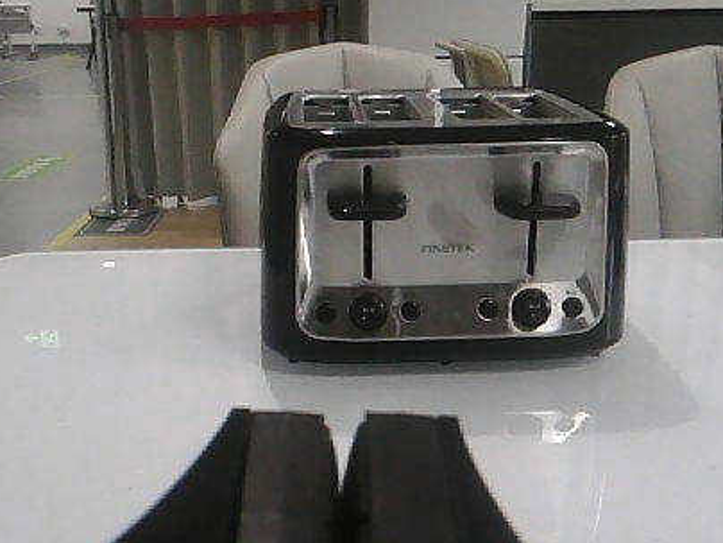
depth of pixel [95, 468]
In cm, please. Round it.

51 centimetres

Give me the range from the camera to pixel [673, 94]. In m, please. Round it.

1.40 metres

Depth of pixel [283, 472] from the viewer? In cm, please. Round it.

10 centimetres

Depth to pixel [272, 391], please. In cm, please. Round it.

60 centimetres

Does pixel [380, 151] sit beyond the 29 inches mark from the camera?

no

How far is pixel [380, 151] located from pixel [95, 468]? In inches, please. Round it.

10 inches

